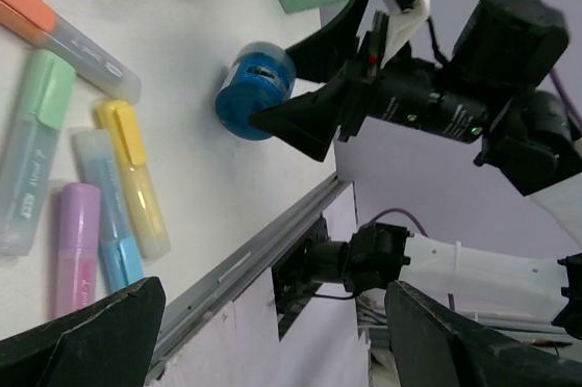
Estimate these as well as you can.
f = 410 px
If the blue jar near <258, 82> and the orange highlighter near <16, 8> traded places in a tray, with the blue jar near <258, 82> moving to where the orange highlighter near <16, 8> is, which way in the image would the blue jar near <258, 82> move, right or left?
Left
If the orange highlighter near <16, 8> and the blue jar near <258, 82> swapped places, which one would move leftward in the picture, the blue jar near <258, 82> or the orange highlighter near <16, 8>?
The blue jar
In a camera frame with z pointing forward, is the z-offset from the orange highlighter near <16, 8> to the blue jar near <258, 82> negative or positive?
Positive
